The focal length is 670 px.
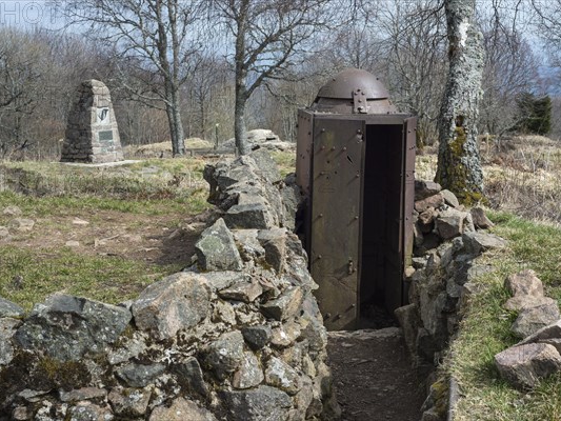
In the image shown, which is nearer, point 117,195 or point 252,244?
point 252,244

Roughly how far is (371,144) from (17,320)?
546cm

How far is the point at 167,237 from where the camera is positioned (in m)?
8.54

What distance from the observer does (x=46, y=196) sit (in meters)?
11.2

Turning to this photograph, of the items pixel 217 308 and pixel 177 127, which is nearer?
pixel 217 308

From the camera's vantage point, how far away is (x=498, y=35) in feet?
44.0

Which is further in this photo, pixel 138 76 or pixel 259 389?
pixel 138 76

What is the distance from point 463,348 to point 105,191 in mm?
8960

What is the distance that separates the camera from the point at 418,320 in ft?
20.4

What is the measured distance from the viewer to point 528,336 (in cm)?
399

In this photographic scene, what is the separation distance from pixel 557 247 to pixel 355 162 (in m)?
2.26

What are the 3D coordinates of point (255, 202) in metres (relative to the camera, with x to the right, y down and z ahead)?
(-0.22, -0.07, 5.89)

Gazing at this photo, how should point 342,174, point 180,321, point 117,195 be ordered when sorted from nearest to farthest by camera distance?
point 180,321, point 342,174, point 117,195

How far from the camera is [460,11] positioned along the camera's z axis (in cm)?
997

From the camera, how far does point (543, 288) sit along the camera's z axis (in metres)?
4.78

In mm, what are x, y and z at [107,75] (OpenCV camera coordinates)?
(-6822, -5347, 26484)

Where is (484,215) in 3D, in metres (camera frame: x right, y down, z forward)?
(2.29, 0.05, 7.42)

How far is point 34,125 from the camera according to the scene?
3548 centimetres

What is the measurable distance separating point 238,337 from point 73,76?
118 feet

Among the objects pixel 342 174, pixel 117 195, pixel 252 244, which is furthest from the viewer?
pixel 117 195

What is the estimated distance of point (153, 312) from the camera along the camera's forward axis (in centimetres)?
363

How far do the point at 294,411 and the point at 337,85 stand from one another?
176 inches

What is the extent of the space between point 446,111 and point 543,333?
259 inches
